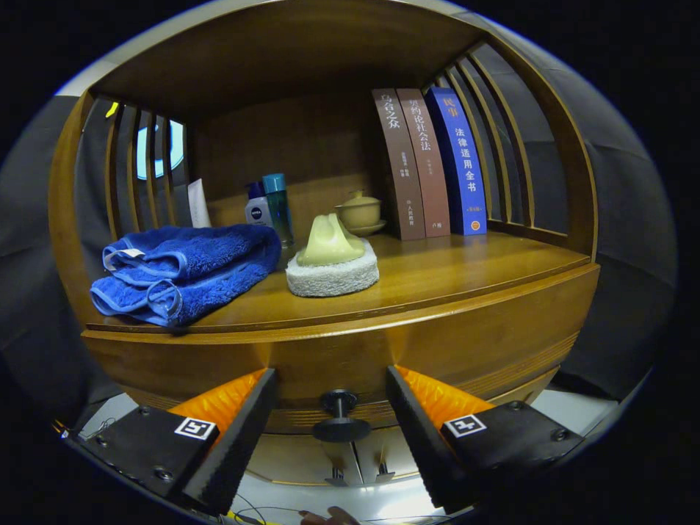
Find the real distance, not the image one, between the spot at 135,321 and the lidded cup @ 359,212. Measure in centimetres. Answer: ~33.5 cm.
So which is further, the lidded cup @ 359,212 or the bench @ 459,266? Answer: The lidded cup.
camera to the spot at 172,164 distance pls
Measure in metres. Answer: ~0.329 m.
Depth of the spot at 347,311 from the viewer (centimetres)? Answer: ~14.2 cm.
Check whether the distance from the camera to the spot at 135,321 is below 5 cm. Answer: No.
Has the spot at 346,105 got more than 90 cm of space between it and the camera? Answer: No.
